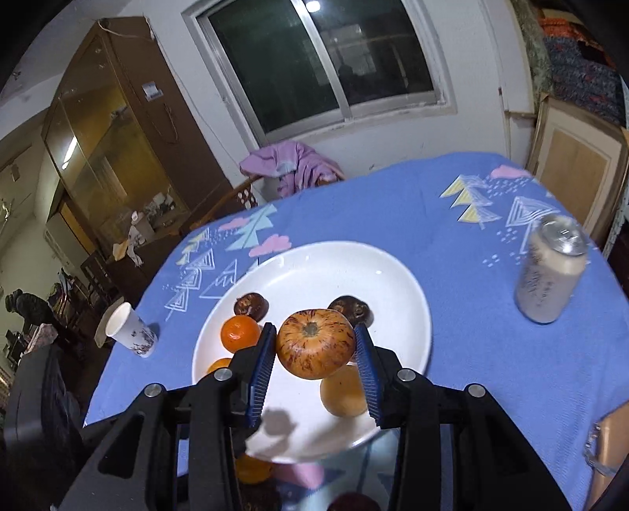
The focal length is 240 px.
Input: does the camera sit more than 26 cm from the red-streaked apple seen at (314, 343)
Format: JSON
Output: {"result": false}
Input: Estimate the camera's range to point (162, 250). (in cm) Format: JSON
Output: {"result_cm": 109.7}
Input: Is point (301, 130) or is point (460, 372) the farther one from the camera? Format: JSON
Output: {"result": "point (301, 130)"}
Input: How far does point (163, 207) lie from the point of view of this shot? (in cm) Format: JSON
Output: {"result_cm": 137.1}
